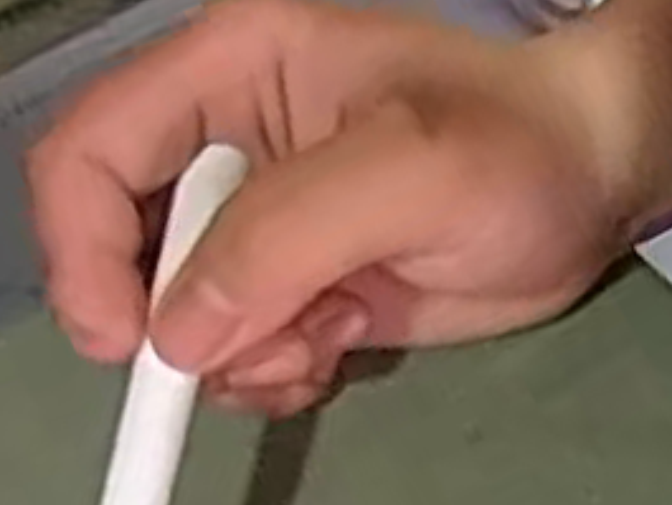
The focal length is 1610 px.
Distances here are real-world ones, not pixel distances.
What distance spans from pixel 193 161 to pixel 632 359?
0.094m

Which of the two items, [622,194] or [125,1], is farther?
[125,1]

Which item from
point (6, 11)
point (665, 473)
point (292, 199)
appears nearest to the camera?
point (292, 199)

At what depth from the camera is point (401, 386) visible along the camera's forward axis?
0.314m

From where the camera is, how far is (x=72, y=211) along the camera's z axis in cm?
27.0

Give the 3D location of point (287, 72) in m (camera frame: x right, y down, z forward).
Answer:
(-0.008, -0.031, 0.278)

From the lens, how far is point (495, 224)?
0.262 meters

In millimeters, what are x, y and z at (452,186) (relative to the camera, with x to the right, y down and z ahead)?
(18, -10, 255)

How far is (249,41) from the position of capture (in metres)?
0.278

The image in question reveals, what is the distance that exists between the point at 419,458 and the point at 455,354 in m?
0.022

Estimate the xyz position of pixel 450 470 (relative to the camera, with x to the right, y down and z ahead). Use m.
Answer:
(0.021, 0.041, 0.302)

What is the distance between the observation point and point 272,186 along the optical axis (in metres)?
0.255

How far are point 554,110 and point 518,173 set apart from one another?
26 millimetres

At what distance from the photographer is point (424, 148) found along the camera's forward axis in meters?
0.255

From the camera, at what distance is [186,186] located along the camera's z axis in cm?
28.1

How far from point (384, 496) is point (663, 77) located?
0.315ft

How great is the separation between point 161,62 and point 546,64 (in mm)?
71

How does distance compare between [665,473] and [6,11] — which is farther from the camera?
[6,11]

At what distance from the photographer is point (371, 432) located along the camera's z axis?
1.012 feet

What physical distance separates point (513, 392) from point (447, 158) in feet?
0.235

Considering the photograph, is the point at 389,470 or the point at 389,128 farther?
the point at 389,470

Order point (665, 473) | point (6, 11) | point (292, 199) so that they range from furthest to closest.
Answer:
point (6, 11) > point (665, 473) > point (292, 199)

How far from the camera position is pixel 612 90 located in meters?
0.300
